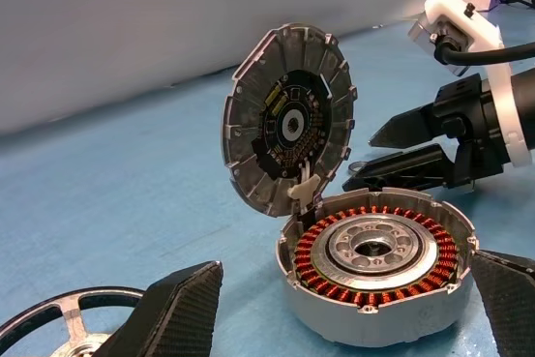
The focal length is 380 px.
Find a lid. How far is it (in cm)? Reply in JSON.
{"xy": [288, 122], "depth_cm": 17.8}
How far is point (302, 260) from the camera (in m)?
0.19
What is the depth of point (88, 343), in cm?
15.0
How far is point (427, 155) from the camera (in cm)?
25.4
